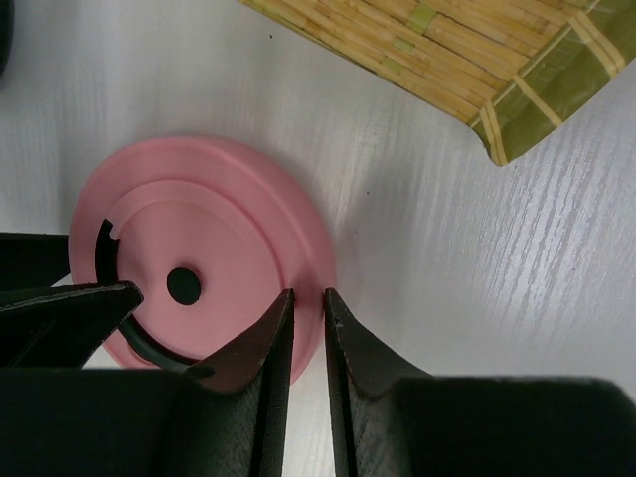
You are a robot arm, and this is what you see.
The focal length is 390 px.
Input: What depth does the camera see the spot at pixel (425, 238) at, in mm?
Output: 147
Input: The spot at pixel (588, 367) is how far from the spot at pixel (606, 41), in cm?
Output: 11.1
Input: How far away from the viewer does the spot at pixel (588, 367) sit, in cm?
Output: 14.1
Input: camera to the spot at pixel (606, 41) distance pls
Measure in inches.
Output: 3.6
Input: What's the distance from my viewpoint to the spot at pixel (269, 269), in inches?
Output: 5.9
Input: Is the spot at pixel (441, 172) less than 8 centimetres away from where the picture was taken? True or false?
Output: false
